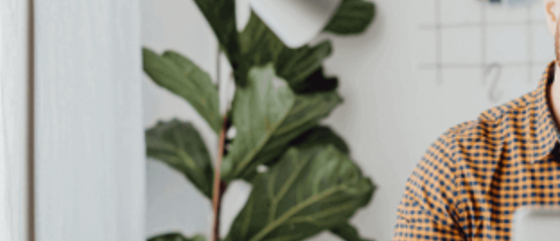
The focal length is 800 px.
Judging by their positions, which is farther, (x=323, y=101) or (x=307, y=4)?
(x=323, y=101)

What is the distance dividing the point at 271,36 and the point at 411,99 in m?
0.54

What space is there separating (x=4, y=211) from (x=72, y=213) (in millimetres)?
559

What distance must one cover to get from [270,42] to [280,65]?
0.08m

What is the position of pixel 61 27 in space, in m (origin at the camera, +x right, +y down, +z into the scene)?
(-0.50, -0.21, 1.93)

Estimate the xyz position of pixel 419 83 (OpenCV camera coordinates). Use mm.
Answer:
(433, -115, 2462)

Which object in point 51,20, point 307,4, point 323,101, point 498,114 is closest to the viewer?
point 307,4

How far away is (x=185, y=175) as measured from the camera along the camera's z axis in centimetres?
232

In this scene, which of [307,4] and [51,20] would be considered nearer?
[307,4]

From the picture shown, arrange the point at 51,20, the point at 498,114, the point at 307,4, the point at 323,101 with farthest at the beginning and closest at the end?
the point at 323,101, the point at 51,20, the point at 498,114, the point at 307,4

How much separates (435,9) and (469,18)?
0.36 ft

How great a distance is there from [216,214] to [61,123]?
1.85 feet

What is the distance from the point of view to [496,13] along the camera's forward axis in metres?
2.42

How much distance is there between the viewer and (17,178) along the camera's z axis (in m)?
1.53

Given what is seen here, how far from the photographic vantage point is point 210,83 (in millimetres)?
2208

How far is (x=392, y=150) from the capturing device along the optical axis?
2.48 metres

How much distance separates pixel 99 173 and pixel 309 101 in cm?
57

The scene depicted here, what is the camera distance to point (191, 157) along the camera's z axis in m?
2.30

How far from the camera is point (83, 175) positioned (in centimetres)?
200

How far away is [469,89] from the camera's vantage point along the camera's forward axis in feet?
8.02

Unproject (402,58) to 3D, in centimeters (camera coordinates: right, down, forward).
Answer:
(38, -19, 246)

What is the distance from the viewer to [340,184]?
2129 millimetres
